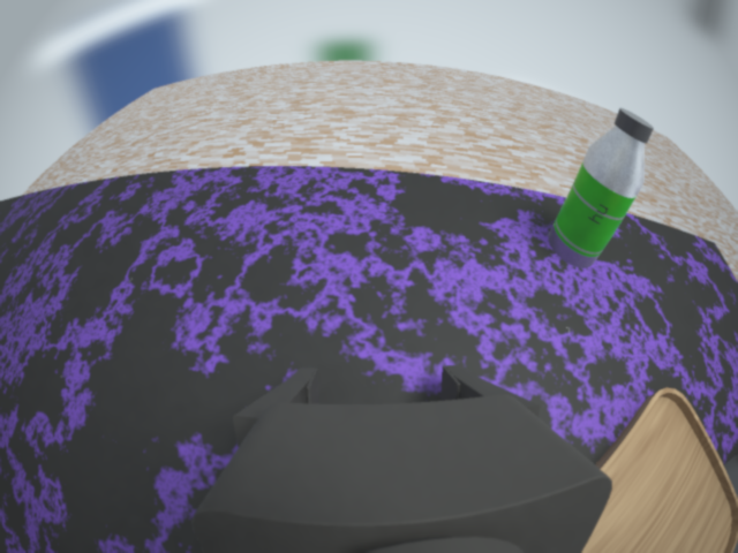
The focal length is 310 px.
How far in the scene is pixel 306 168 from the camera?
312 millimetres

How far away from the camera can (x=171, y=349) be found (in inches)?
6.92

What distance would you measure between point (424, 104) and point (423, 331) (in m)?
2.516

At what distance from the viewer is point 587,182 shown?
0.182m

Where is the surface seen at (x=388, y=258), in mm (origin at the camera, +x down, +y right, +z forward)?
(-13, 14, 229)

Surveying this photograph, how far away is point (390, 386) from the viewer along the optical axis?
0.547 feet

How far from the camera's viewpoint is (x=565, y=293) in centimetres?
20.8

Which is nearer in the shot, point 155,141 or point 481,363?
point 481,363

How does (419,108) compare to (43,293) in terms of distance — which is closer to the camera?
(43,293)

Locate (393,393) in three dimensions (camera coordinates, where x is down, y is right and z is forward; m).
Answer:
(0.066, 0.014, 0.164)

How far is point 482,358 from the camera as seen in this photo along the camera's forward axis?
0.177 metres

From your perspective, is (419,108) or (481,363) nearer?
(481,363)

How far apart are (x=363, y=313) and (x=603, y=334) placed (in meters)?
0.185

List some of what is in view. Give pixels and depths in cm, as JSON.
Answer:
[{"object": "bottle", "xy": [602, 191], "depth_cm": 17.2}]

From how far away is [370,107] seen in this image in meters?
2.109

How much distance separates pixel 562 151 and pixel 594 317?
2.260 metres

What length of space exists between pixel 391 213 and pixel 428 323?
11.1cm

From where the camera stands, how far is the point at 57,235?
0.855 ft
